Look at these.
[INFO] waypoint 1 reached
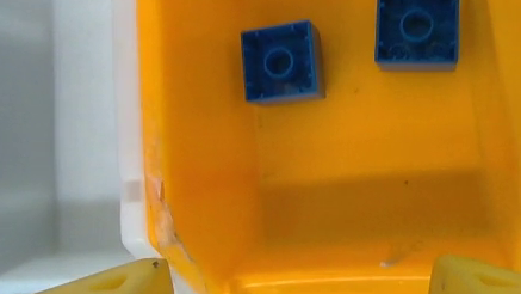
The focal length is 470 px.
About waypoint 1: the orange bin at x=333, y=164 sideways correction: right: 0.6 inches
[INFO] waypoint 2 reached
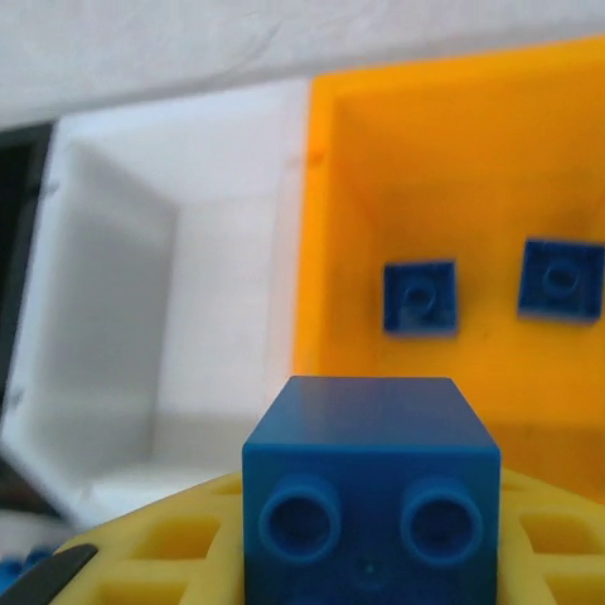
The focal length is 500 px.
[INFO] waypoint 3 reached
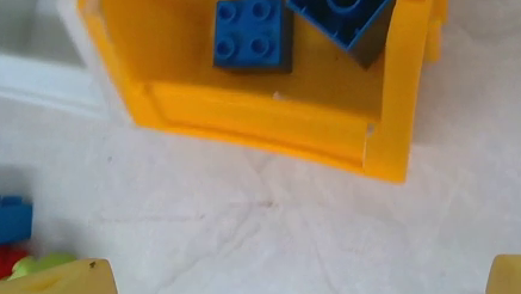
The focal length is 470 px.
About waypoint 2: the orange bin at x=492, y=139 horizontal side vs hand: right
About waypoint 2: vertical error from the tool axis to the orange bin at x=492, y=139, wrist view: up: 1.7 inches
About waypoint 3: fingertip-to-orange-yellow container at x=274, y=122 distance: 3.5 inches
